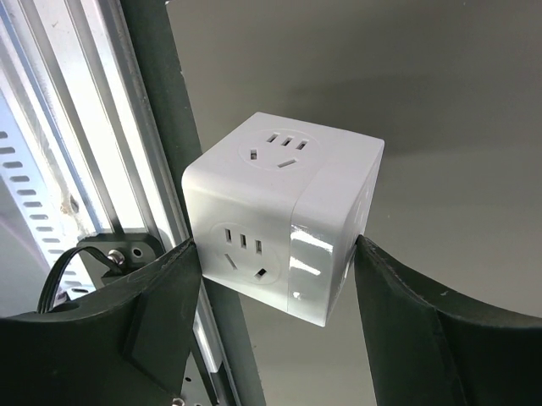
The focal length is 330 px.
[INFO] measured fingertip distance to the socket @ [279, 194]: 0.046 metres
